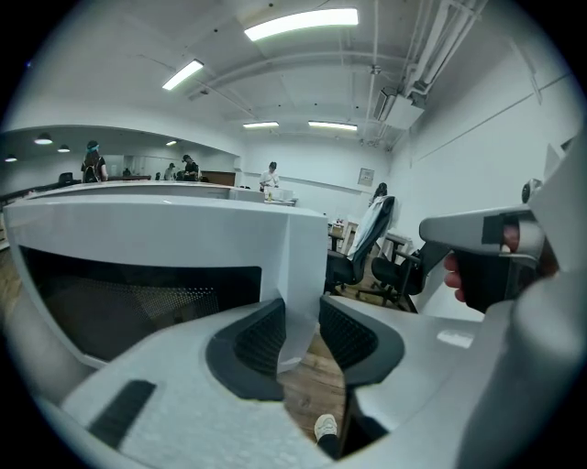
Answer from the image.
[request] Is the spot at (318, 201) more remote from the camera than the spot at (200, 236)? Return a boolean.
[reply] true
[request] How far away does the spot at (271, 140) sit from the point where this was shot, in cm? Roughly is fine. Use a full sentence.
[reply] The spot at (271, 140) lies at roughly 485 centimetres from the camera.
[request] depth of the spot at (337, 183)
Answer in cm. Roughly is fine. Use a full sentence.
[reply] Along the camera's viewing axis, the spot at (337, 183) is 458 centimetres out.
[request] How far away from the viewer does the spot at (285, 194) sit, in cm? Roughly is fine. Use a full sentence.
[reply] The distance between the lens and the spot at (285, 194) is 282 centimetres.
